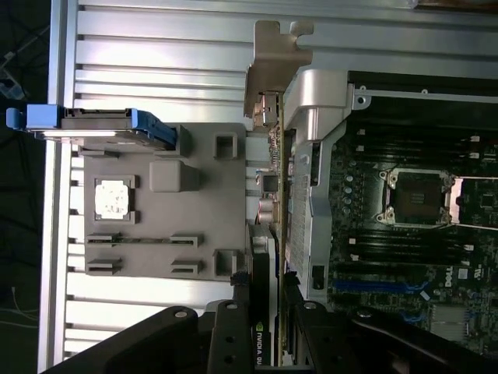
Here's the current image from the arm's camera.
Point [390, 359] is 32 centimeters above the work surface.
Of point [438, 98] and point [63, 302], point [63, 302] is lower.
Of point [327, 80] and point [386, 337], point [386, 337] is higher.
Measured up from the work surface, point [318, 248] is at 16 centimeters.
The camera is 41 centimeters above the work surface.
